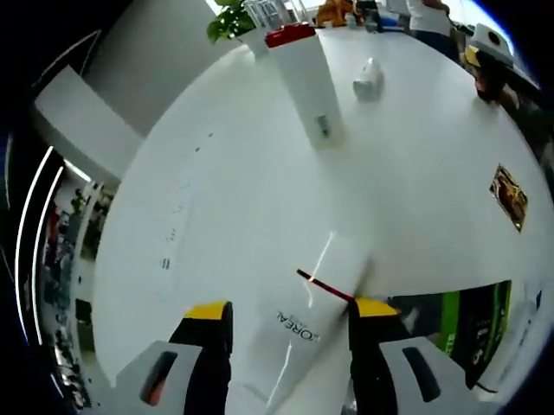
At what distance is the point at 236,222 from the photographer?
0.19 metres

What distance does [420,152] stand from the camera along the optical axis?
0.14 meters

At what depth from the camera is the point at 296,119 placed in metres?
0.22

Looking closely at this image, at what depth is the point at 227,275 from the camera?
0.543 ft

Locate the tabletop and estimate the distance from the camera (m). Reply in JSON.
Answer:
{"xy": [260, 190], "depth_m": 0.192}

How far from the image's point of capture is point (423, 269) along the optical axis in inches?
4.22

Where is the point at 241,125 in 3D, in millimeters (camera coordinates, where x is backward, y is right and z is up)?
(-266, -72, 152)

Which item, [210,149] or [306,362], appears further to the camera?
[210,149]

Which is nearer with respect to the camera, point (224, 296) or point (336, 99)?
point (336, 99)

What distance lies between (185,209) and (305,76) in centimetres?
22.1

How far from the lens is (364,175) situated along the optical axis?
15.5 cm

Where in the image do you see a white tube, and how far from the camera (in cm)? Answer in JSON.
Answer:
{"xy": [299, 324], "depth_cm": 12.6}

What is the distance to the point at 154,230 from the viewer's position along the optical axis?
0.25 metres

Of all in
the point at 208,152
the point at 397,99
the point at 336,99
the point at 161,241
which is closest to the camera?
the point at 336,99

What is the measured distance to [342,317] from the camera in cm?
11.7

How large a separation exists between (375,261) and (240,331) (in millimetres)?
129

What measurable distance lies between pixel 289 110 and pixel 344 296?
249 millimetres

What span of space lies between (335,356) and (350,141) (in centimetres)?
20.2

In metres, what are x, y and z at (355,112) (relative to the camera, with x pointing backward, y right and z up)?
(-0.192, 0.088, 0.134)
